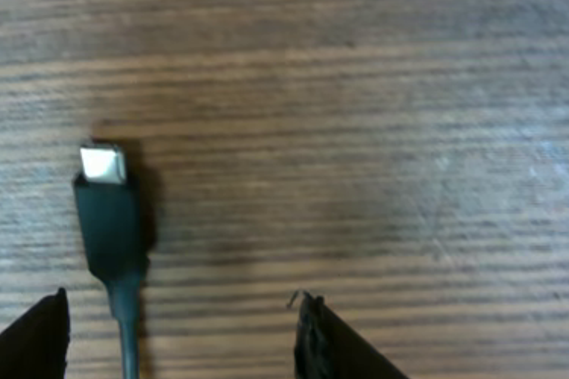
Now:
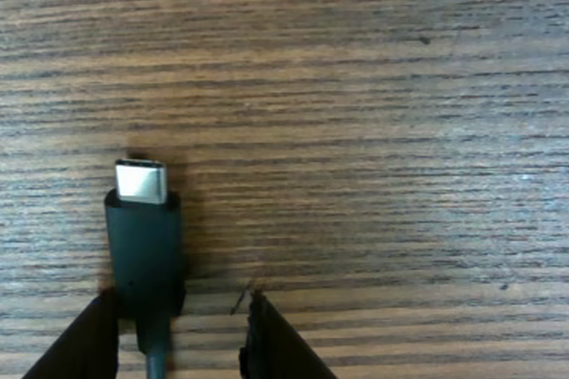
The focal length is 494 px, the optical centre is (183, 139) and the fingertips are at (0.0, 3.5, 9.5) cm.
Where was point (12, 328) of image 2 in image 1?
[4, 301]
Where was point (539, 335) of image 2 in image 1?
[470, 300]
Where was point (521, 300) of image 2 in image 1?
[452, 269]
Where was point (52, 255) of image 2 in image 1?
[38, 235]
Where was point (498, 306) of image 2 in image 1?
[432, 274]
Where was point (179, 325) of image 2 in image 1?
[149, 295]
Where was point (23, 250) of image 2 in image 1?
[12, 231]
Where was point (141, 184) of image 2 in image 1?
[103, 165]
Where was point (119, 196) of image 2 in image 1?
[85, 177]
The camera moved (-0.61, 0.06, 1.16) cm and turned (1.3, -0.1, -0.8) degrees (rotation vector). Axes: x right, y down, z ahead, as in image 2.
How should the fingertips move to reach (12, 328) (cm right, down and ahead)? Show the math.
Same point in image 1: (4, 301)
Lens distortion: small
With the camera's turn undone = (4, 301) rotated by (-1.3, 0.1, 0.8) degrees = (1, 311)
Disparity in y = 311 - 328 = -17 px
Pixels from centre = 311 - 139 = 172 px
Depth = (focal length × move down - pixels from centre × move ahead) / disparity = (494 × 0.06 - 172 × 1.16) / (-17) = (29.64 - 199.52) / (-17) = -169.88 / (-17) = 10.0 cm
Right of the camera = (x - centre x) × depth / focal length = (12 - 183) × 10.0 / 494 = -3.5 cm
Down from the camera = (y - centre y) × depth / focal length = (328 - 139) × 10.0 / 494 = 3.8 cm
Offset = (right, down, depth) - fingertips = (-3.5, 3.8, 10.0) - (0.0, 3.5, 9.5) = (-3.5, 0.3, 0.5) cm
If I closed now, would that point be between the fingertips? maybe
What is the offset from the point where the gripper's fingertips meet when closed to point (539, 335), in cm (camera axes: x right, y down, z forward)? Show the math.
Same point in image 1: (470, 300)
Lens distortion: small
With the camera's turn undone = (470, 300) rotated by (-1.3, 0.1, 0.8) degrees = (471, 317)
Disparity in x = 471 - 539 = -68 px
Pixels from centre = 471 - 183 = 288 px
Depth = (focal length × move right - pixels from centre × move ahead) / disparity = (494 × (-0.61) - 288 × 1.16) / (-68) = (-301.34 - 334.08) / (-68) = -635.42 / (-68) = 9.3 cm
Right of the camera = (x - centre x) × depth / focal length = (539 - 183) × 9.3 / 494 = 6.7 cm
Down from the camera = (y - centre y) × depth / focal length = (335 - 139) × 9.3 / 494 = 3.7 cm
Offset = (right, down, depth) - fingertips = (6.7, 3.7, 9.3) - (0.0, 3.5, 9.5) = (6.7, 0.2, -0.2) cm
If I closed now, would that point be between the fingertips? no
